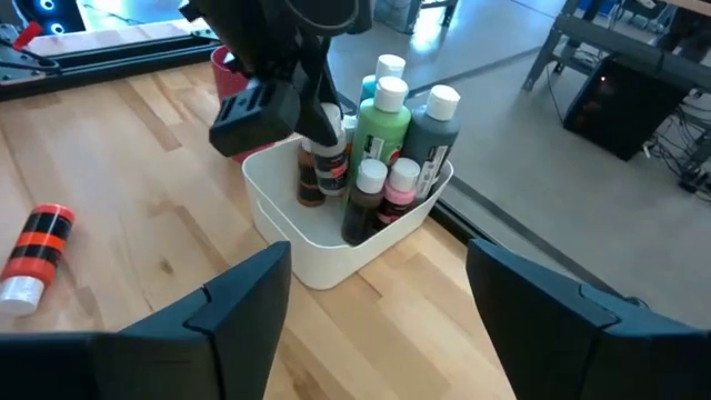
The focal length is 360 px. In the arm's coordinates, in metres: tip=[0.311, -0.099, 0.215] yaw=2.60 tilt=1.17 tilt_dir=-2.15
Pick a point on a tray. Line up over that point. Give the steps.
Tray: pixel (332, 258)
Spot straight below the gripper: below the image
Gap right in the image ≈ -0.013 m
Gap up in the image ≈ 0.122 m
Image right, in the arm's axes = (cos(yaw), sin(yaw)) = (cos(2.60), sin(2.60)) = (-0.857, 0.516)
Image up, in the arm's axes = (-sin(yaw), cos(yaw)) = (-0.516, -0.857)
Move = gap right × image right + gap up × image up = -0.013 × (-0.857, 0.516) + 0.122 × (-0.516, -0.857) = (-0.052, -0.111) m
Target = tip + move = (0.311, -0.099) + (-0.052, -0.111) = (0.259, -0.210) m
Distance to move = √((-0.052)² + (-0.111)²) = 0.123 m
Already lined up (within 0.02 m)? 0.123 ≥ 0.02, so no
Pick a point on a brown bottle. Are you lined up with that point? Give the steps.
Brown bottle: pixel (308, 187)
Spot straight below the gripper: below the image
Gap right in the image ≈ -0.043 m
Gap up in the image ≈ 0.233 m
Image right, in the arm's axes = (cos(yaw), sin(yaw)) = (cos(2.60), sin(2.60)) = (-0.857, 0.516)
Image up, in the arm's axes = (-sin(yaw), cos(yaw)) = (-0.516, -0.857)
Move = gap right × image right + gap up × image up = -0.043 × (-0.857, 0.516) + 0.233 × (-0.516, -0.857) = (-0.083, -0.222) m
Target = tip + move = (0.311, -0.099) + (-0.083, -0.222) = (0.228, -0.321) m
Distance to move = √((-0.083)² + (-0.222)²) = 0.237 m
Lined up (within 0.02 m)? 0.237 ≥ 0.02, so no
